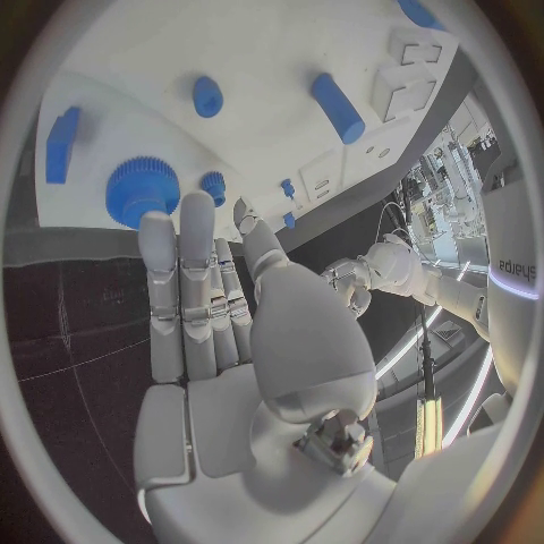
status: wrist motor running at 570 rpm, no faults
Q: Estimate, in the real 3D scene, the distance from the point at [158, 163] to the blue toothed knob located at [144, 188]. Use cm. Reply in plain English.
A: roughly 1.7 cm
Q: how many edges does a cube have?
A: 12 edges
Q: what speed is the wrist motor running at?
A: 570 rpm
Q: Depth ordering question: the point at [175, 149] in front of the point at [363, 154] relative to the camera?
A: yes
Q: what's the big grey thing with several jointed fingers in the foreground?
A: it's a robot hand.
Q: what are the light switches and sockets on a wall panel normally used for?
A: controlling or supplying electricity
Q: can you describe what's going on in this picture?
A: a grey robot hand with jointed fingers is held near a white panel that has several blue parts on it. another robotic arm and hand are visible to the right, along with a body marked with the word sharpa. the background has a dark floor or wall and some bright strip lights.
